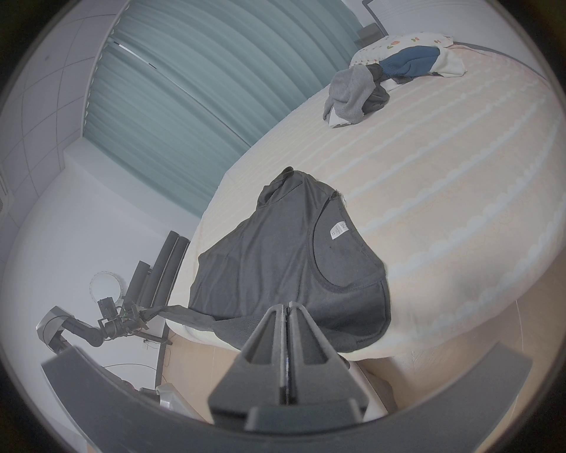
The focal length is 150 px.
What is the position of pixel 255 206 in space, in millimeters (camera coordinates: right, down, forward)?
(-90, -68, 500)

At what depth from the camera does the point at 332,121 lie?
1.330 ft

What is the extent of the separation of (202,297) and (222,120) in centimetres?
166.6

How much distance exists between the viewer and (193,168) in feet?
5.950

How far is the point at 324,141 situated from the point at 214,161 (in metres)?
1.738

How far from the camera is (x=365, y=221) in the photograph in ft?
0.706

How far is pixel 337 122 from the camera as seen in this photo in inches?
15.54

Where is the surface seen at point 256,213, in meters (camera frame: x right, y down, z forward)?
(-0.077, -0.039, 0.448)

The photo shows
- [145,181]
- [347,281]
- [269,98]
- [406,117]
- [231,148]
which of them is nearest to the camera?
[347,281]

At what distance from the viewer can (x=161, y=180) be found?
189.8 centimetres

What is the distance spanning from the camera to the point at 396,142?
234 millimetres

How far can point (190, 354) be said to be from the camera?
105.0 centimetres

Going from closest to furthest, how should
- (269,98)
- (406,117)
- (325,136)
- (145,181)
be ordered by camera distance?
(406,117) < (325,136) < (269,98) < (145,181)

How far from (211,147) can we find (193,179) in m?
0.635

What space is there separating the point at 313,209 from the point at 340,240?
0.099 metres

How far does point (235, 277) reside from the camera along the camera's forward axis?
0.361 metres

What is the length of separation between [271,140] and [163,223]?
2184 millimetres

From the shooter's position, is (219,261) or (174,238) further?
(174,238)

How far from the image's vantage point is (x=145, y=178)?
5.850 ft

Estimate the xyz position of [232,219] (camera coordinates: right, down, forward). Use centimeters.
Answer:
(-20.1, -2.9, 59.2)

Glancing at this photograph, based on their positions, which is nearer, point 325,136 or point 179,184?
point 325,136

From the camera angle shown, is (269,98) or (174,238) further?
(174,238)

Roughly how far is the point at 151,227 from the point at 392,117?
2.767m
